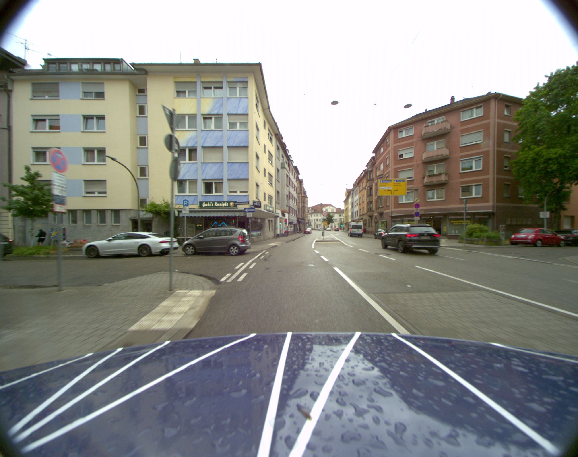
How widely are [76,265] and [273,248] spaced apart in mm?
11222

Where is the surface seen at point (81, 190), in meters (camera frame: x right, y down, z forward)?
(-17.76, -3.41, 17.29)

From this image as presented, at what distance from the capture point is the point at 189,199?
1716 centimetres

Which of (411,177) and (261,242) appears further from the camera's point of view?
(411,177)

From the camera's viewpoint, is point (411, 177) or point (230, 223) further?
point (411, 177)

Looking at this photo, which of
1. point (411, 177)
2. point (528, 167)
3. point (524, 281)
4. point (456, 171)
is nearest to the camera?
point (524, 281)

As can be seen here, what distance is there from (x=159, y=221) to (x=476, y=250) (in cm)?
2604

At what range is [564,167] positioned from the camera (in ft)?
61.5

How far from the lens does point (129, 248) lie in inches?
441

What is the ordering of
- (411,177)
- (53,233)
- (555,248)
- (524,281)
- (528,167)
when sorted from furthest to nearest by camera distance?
(411,177) → (528,167) → (555,248) → (524,281) → (53,233)

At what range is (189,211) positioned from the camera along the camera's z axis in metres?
15.8

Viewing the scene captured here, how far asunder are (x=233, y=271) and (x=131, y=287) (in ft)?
10.1

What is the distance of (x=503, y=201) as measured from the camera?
24.0m

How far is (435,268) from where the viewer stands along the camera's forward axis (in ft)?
28.9

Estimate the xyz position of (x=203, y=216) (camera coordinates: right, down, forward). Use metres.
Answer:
(-6.70, -1.14, 15.78)

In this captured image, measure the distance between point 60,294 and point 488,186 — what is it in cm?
3539

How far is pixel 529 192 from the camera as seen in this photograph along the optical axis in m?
21.2

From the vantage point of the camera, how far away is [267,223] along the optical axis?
24680 mm

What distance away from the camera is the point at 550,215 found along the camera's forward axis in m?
21.6

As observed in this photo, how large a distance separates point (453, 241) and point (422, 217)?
4.20 metres

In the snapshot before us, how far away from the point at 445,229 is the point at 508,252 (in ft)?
34.9

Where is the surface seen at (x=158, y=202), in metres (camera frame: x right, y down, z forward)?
(-11.09, -2.40, 17.08)
